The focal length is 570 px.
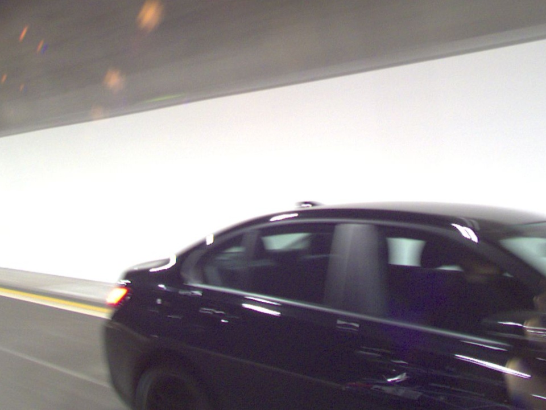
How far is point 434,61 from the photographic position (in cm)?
642

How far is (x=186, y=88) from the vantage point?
8826mm

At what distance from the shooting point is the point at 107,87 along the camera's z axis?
9.95 metres

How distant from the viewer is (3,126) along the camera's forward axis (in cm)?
1273

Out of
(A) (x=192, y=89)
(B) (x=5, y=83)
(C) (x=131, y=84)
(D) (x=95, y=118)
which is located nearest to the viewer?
(A) (x=192, y=89)

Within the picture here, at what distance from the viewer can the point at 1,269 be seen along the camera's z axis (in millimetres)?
12986

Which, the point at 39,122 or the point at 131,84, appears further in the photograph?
the point at 39,122

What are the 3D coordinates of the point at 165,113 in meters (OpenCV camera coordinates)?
(-1.78, -1.48, 9.32)

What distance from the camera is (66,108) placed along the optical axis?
11.0 metres

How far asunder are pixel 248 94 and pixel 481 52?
3335 millimetres

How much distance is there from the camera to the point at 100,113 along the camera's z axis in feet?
34.2

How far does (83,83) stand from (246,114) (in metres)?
3.85

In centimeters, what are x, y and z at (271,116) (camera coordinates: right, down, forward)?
(-3, -122, 805)

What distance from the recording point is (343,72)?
7.12 metres

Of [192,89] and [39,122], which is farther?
[39,122]

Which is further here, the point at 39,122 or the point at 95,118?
the point at 39,122

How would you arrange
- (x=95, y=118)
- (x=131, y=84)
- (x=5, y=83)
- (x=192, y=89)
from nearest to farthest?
1. (x=192, y=89)
2. (x=131, y=84)
3. (x=95, y=118)
4. (x=5, y=83)

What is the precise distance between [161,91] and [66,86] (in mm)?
2505

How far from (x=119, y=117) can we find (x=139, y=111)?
2.06ft

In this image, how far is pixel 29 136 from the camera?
12230 mm

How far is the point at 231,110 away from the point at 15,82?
19.0ft

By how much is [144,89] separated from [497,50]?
18.5ft

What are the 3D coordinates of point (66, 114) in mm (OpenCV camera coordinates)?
(-4089, -1731, 11083)
